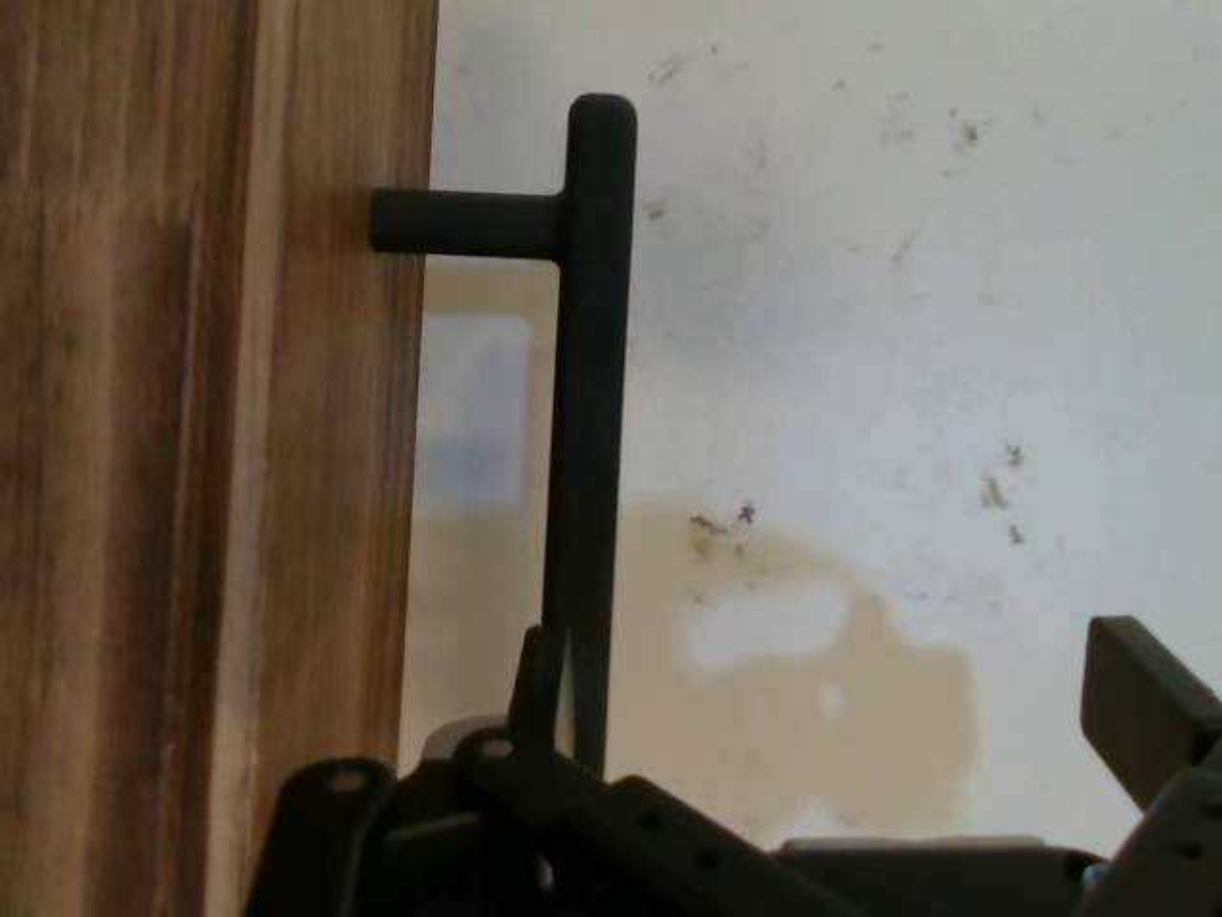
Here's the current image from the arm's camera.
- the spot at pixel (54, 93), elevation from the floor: 14 centimeters.
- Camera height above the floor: 31 centimeters.
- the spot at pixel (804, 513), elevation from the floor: 0 centimeters.
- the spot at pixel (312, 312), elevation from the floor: 10 centimeters.
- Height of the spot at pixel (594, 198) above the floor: 7 centimeters.
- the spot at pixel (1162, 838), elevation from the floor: 20 centimeters.
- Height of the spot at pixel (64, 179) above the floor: 14 centimeters.
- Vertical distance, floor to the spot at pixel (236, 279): 13 centimeters.
